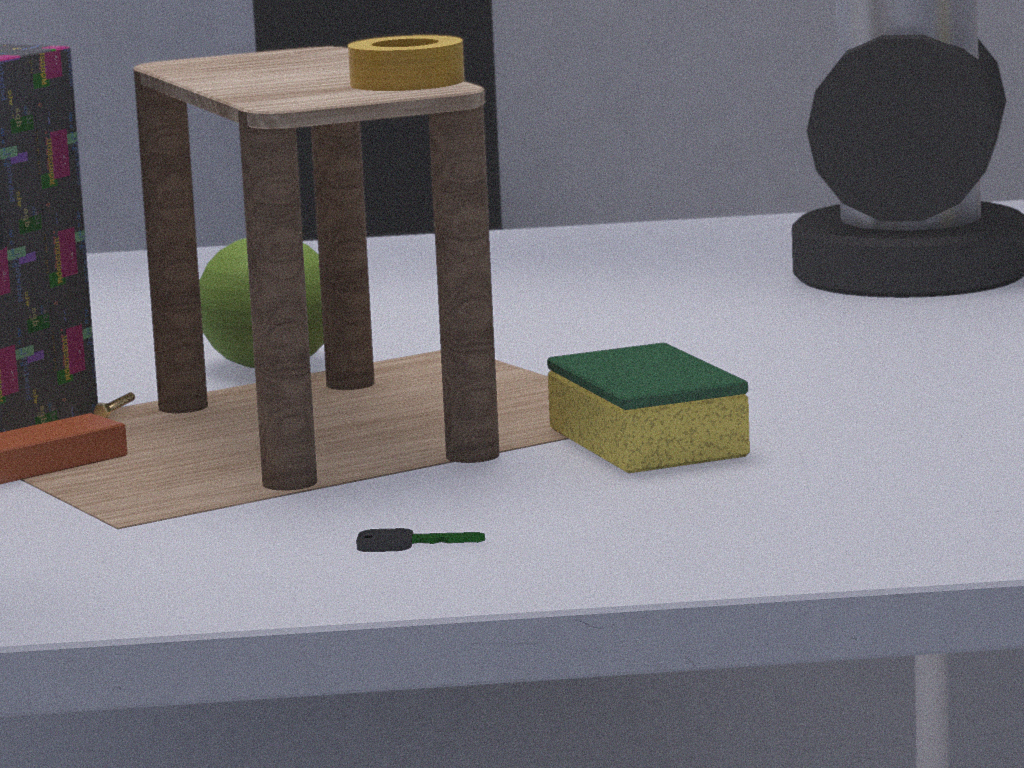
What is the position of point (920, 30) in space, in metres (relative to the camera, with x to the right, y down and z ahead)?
(0.237, -0.205, 1.753)

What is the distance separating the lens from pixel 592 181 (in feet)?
18.317

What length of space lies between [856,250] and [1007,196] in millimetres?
3420

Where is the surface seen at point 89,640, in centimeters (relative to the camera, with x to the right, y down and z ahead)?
(-16.8, 10.2, 120.0)

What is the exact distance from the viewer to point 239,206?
16.821 ft

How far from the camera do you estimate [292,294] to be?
1.385m

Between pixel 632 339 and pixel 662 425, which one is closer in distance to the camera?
pixel 662 425

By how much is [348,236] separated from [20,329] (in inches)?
7.10

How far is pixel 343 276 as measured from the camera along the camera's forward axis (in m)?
1.581

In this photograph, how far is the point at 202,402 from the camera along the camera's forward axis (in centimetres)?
156.6

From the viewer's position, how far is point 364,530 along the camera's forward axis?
132.4 centimetres

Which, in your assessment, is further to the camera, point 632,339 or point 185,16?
point 185,16

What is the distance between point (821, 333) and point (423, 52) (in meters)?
0.373

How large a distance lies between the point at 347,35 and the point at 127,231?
2.039 feet

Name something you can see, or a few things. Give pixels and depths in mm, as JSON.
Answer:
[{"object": "sponge", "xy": [649, 407], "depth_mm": 1403}, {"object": "bolt", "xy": [113, 405], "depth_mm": 1564}]

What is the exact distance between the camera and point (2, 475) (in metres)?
1.437

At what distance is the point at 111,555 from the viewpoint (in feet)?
4.317

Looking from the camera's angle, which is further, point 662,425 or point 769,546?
point 662,425
